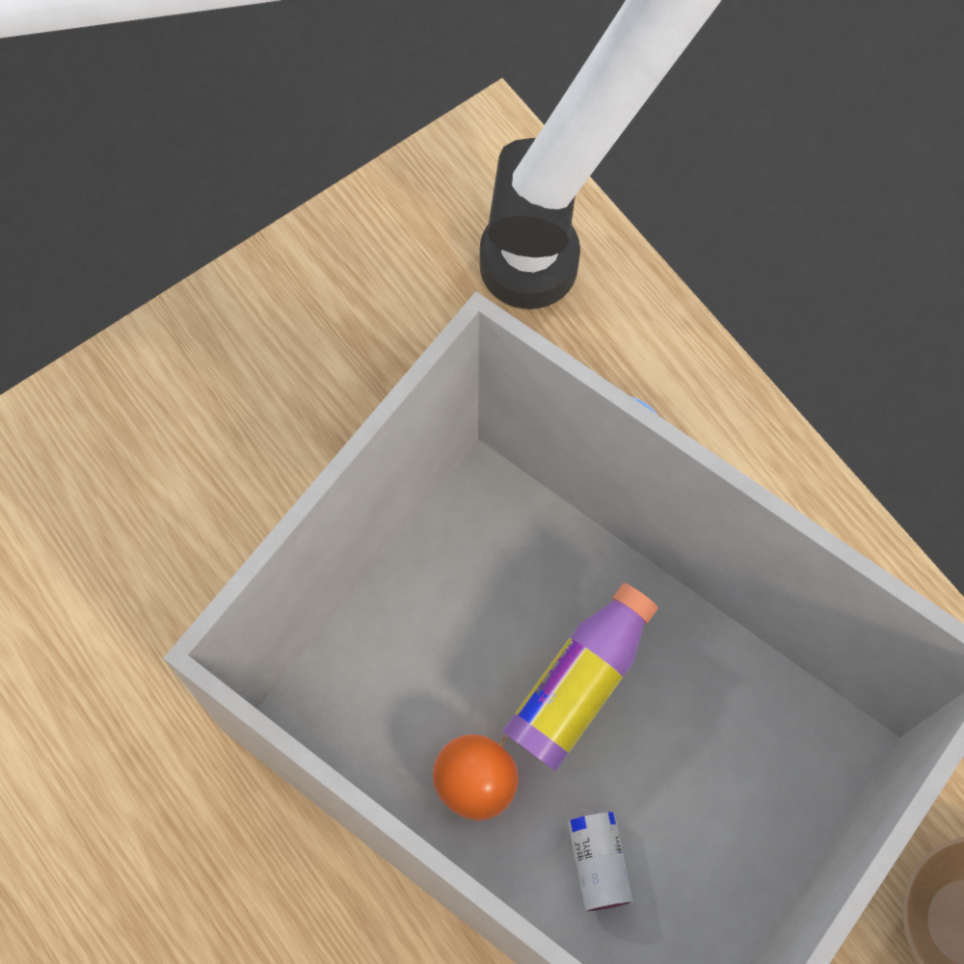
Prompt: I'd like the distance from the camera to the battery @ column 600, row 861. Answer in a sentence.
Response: That's 101.7 centimetres.

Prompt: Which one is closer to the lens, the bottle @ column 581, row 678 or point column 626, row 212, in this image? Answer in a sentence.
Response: That's the bottle @ column 581, row 678.

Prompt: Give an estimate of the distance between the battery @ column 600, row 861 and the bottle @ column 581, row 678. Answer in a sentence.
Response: I'd say 12.4 centimetres.

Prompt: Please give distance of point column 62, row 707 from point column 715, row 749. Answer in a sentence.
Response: It's about 47.1 centimetres.

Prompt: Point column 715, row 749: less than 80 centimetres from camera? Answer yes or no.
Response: No

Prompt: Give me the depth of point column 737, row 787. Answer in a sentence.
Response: It's 106.7 centimetres away.

